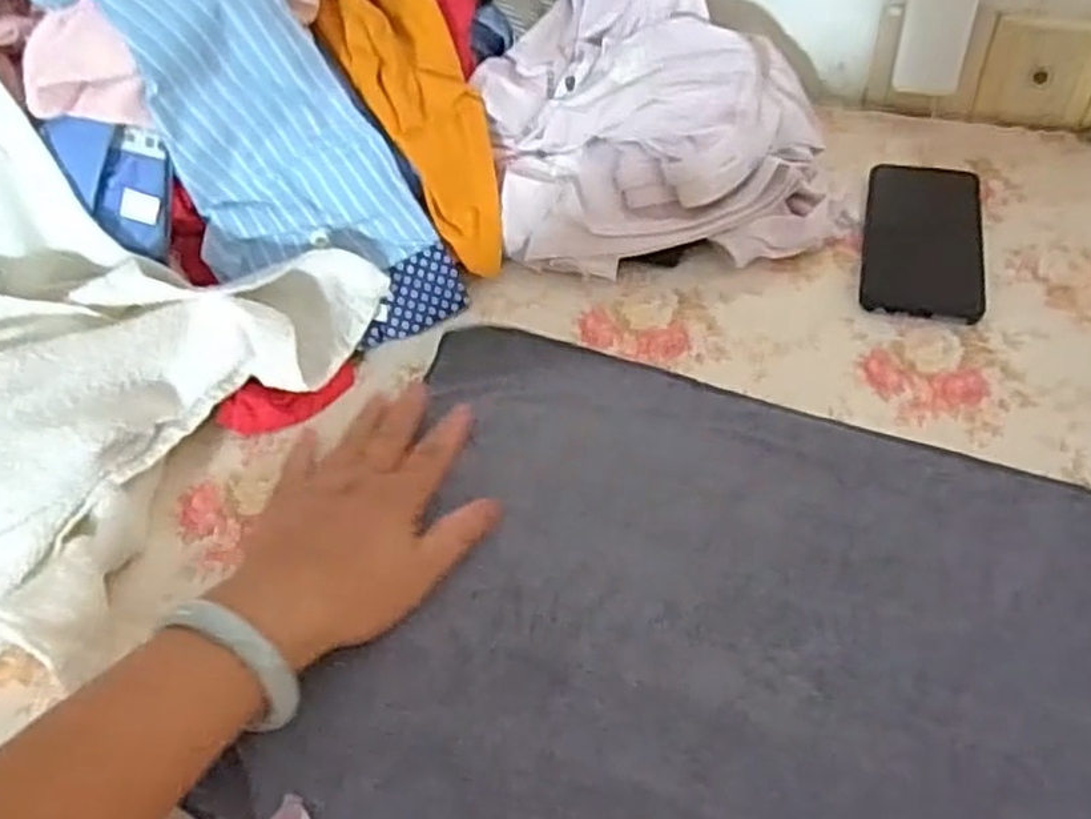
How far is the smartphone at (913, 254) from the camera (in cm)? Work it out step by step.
Opposite edges: (920, 166), (920, 318)
Physical size across the line of sight: about 10.6 cm
Size in the image = 318 - 166 = 152 px
Focal length: about 870 px
Distance from the camera = focal length * physical size / size in the image = 870 * 10.6 / 152 = 60.7 cm
